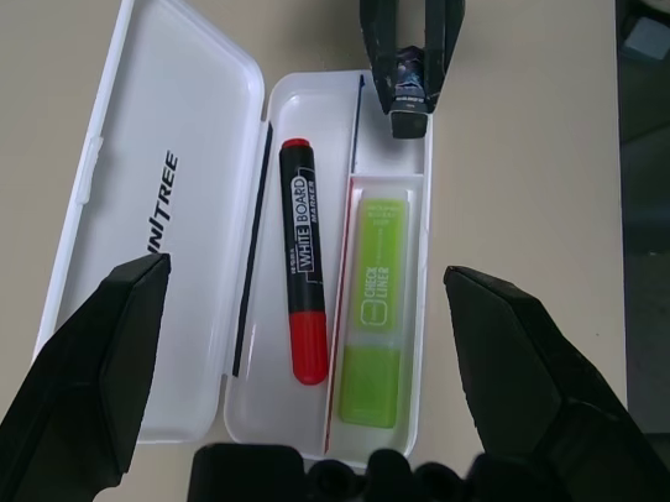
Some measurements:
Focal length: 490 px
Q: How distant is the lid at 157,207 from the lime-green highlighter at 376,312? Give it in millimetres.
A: Close to 110 mm.
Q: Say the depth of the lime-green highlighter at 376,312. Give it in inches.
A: Maybe 8.8 in.
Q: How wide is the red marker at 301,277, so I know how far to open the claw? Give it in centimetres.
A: Around 1.7 cm across.
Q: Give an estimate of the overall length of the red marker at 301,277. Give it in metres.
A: Looks like 0.125 m.
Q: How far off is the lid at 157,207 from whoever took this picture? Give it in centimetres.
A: Its depth is about 22.0 cm.
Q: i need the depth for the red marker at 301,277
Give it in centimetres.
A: That's 23.4 cm.
